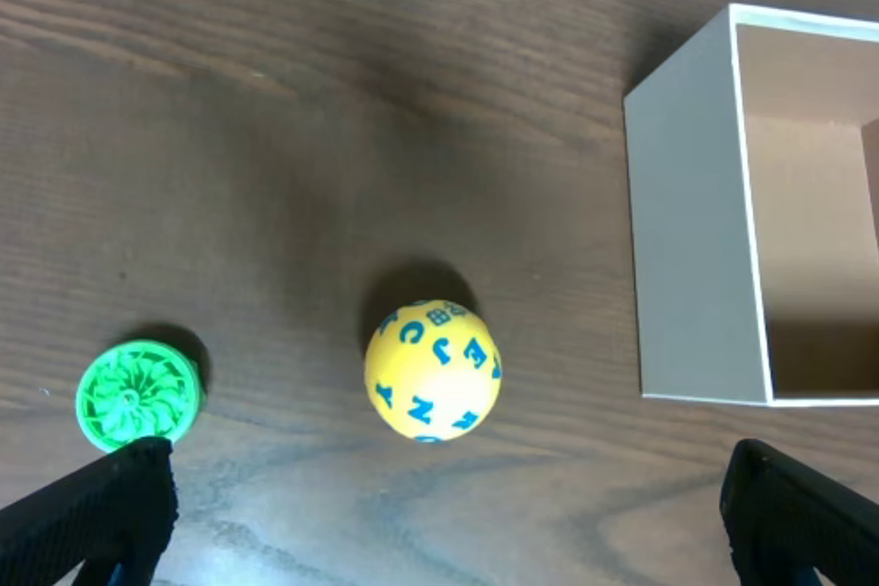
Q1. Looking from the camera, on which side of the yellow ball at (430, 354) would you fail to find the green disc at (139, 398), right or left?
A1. right

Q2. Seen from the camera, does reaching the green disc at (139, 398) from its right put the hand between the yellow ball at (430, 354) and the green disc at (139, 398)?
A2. yes

